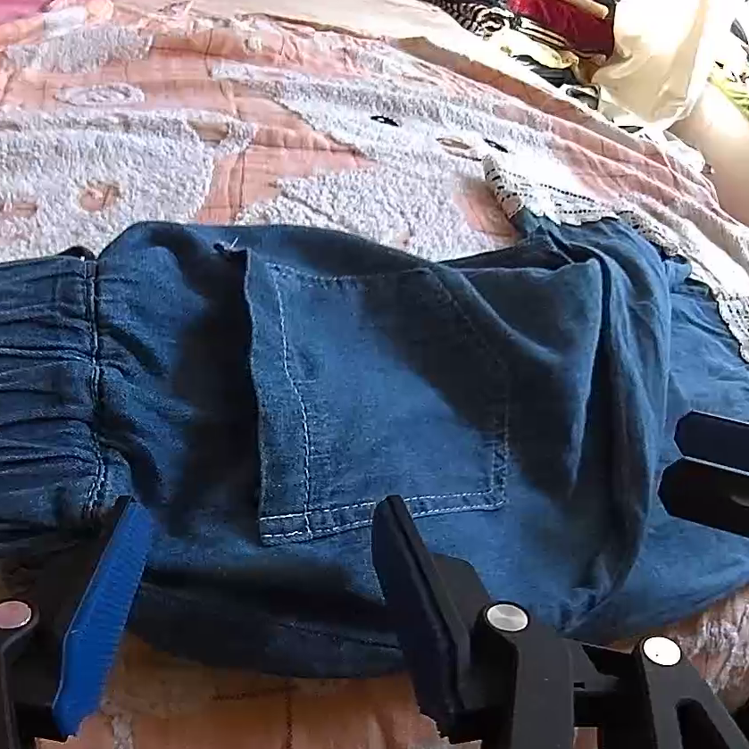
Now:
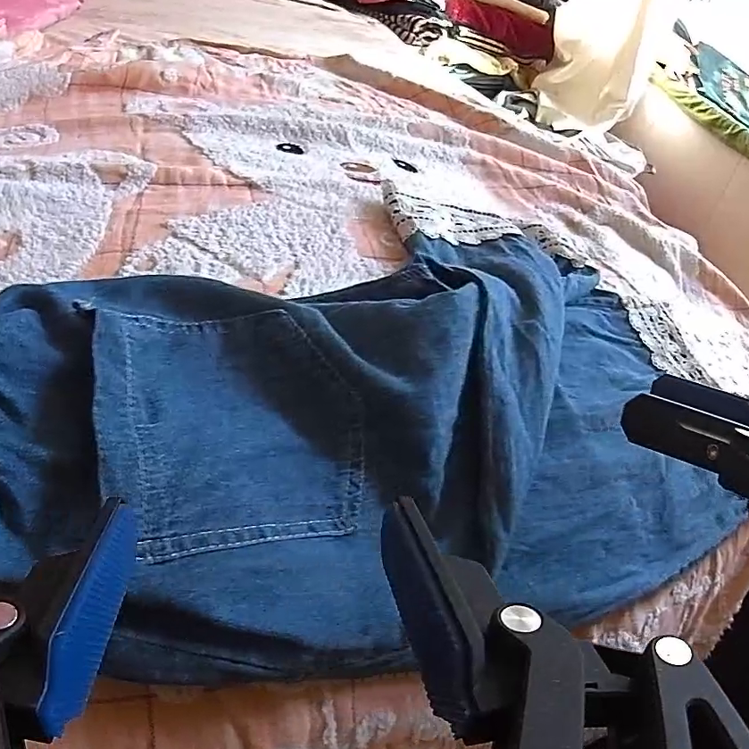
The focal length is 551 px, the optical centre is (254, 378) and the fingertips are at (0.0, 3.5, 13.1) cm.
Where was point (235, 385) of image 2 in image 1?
[379, 346]
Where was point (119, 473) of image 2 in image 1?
[281, 434]
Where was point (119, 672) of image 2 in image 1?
[272, 666]
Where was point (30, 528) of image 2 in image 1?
[169, 500]
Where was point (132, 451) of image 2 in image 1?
[295, 409]
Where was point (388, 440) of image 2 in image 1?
[534, 412]
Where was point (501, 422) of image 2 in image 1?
[632, 400]
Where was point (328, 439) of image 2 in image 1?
[475, 409]
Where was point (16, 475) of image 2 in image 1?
[157, 437]
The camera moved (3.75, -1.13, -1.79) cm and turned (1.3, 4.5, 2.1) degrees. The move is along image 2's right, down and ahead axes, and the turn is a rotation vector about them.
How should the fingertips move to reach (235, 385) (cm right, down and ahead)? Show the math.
In image 1: (379, 346)
Lens distortion: small
With the camera's turn undone = (379, 346) rotated by (-1.3, -4.5, -2.1) degrees = (333, 355)
Parallax in x = 333 - 235 = 98 px
Pixels from centre = 333 - 254 = 79 px
Depth = (focal length × move right - pixels from centre × move ahead) / parallax = (551 × 3.75 - 79 × (-1.79)) / 98 = (2066.25 - (-141.41)) / 98 = 2207.66 / 98 = 22.5 cm
Right of the camera = (x - centre x) × depth / focal length = (235 - 254) × 22.5 / 551 = -0.8 cm
Down from the camera = (y - centre y) × depth / focal length = (385 - 378) × 22.5 / 551 = 0.3 cm
Offset = (right, down, depth) - fingertips = (-0.8, 0.3, 22.5) - (0.0, 3.5, 13.1) = (-0.8, -3.2, 9.4) cm
Between the fingers? no
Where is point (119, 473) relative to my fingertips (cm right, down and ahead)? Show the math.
In image 1: (281, 434)
Lens distortion: small
With the camera's turn undone = (281, 434) rotated by (-1.3, -4.5, -2.1) degrees = (240, 446)
Parallax in x = 240 - 119 = 121 px
Pixels from centre = 240 - 254 = -14 px
Depth = (focal length × move right - pixels from centre × move ahead) / parallax = (551 × 3.75 - (-14) × (-1.79)) / 121 = (2066.25 - 25.06) / 121 = 2041.19 / 121 = 16.9 cm
Right of the camera ≈ -4.3 cm
Down from the camera ≈ 3.0 cm
Offset = (right, down, depth) - fingertips = (-4.3, 3.0, 16.9) - (0.0, 3.5, 13.1) = (-4.3, -0.5, 3.8) cm
Between the fingers? no
